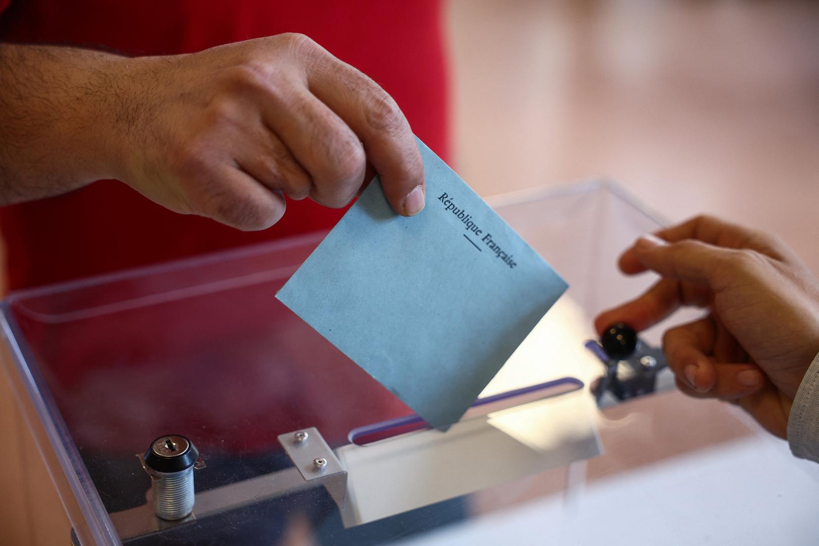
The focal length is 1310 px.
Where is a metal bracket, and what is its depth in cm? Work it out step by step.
Location: (316, 461)
Endpoints: (290, 432), (346, 498)
Apparent span = sqrt((346 - 290)^2 + (498 - 432)^2) = 87 px
True span: about 3.7 cm
Distance = focal length * true span / apparent span = 1310 * 3.7 / 87 = 55.7 cm
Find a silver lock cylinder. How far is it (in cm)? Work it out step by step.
Location: (172, 475)
Endpoints: (170, 435), (173, 519)
Apparent span = sqrt((173 - 170)^2 + (519 - 435)^2) = 84 px
True span: about 3.4 cm
Distance = focal length * true span / apparent span = 1310 * 3.4 / 84 = 53.0 cm
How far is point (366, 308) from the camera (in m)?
0.537
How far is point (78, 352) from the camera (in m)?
0.630
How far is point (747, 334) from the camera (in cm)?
61.5
